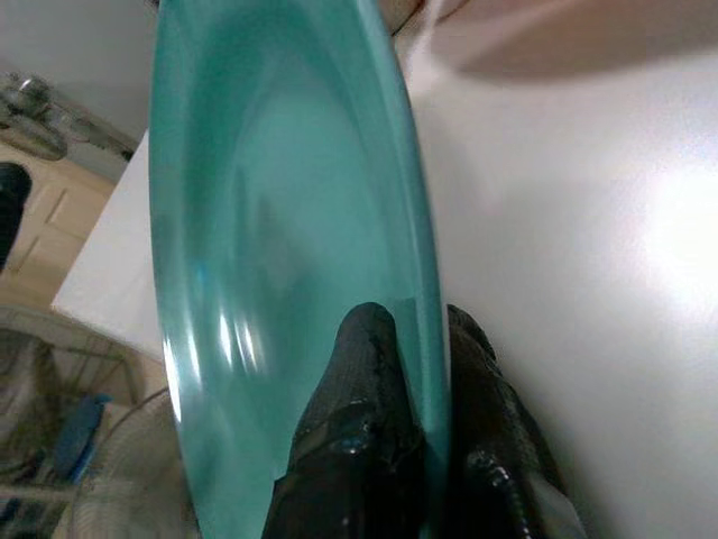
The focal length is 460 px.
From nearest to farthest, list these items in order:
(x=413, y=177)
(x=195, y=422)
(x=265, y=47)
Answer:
(x=413, y=177) → (x=265, y=47) → (x=195, y=422)

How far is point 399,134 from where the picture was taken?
0.199 ft

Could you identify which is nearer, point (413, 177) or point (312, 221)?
point (413, 177)

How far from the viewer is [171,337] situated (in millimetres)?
207

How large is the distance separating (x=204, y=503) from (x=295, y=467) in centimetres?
14.6

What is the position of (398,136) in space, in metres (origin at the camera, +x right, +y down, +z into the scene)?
(0.005, -0.017, 0.061)

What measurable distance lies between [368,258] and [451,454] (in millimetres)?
57

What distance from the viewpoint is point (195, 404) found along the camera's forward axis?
0.201m

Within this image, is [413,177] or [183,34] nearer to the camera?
[413,177]

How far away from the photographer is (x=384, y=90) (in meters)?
0.062

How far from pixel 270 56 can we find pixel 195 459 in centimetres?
16.0

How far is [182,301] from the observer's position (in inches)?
8.20

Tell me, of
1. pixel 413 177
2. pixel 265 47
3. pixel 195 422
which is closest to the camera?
pixel 413 177

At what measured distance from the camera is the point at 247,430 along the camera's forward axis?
0.186 m

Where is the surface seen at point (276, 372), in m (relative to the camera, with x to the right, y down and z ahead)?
(-0.032, 0.040, 0.171)

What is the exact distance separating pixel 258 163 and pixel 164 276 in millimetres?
83

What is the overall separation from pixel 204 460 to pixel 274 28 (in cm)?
16.7

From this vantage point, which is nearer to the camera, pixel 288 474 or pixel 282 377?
pixel 288 474

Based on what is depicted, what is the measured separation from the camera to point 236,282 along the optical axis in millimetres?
194

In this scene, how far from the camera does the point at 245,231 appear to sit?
18.2cm

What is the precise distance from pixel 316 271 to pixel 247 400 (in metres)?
0.082

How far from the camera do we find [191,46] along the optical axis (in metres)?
0.156

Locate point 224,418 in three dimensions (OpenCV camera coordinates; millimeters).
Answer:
(-58, 66, 195)
